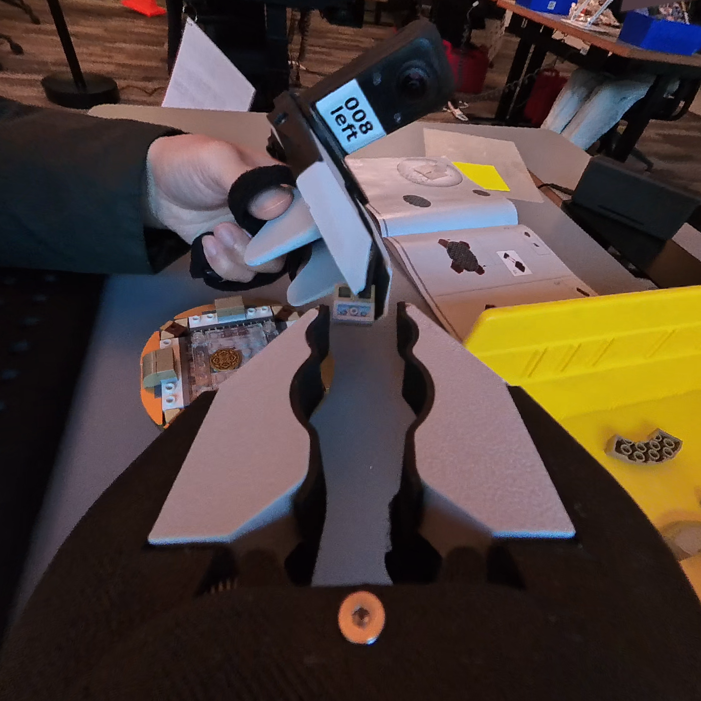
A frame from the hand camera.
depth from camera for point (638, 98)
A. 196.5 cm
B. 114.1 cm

A.

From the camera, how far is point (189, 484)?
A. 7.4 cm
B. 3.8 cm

A.

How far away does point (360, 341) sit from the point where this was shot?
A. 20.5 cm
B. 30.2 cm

B.

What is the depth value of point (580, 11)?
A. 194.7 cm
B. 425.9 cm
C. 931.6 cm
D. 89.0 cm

A.

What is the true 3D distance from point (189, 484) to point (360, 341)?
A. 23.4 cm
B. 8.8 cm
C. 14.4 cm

A.

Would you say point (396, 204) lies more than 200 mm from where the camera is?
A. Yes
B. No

A.

